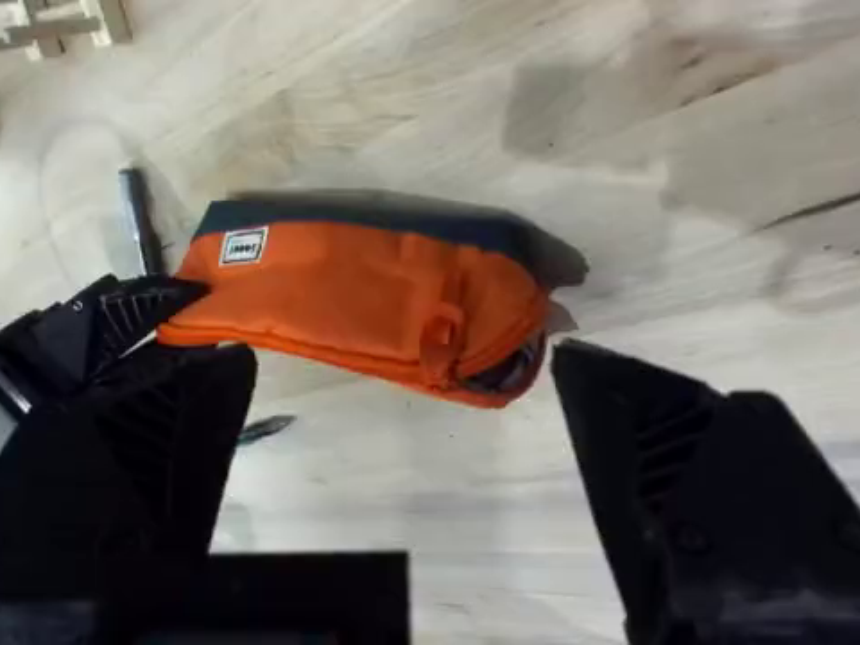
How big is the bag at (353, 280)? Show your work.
True size ≈ 22.8 cm
Opposite edges: (189, 247), (573, 325)
Apparent size = √((573 − 189)² + (325 − 247)²) = 392 px
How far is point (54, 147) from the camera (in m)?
0.483
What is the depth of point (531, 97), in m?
0.295
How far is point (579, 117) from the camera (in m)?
0.289
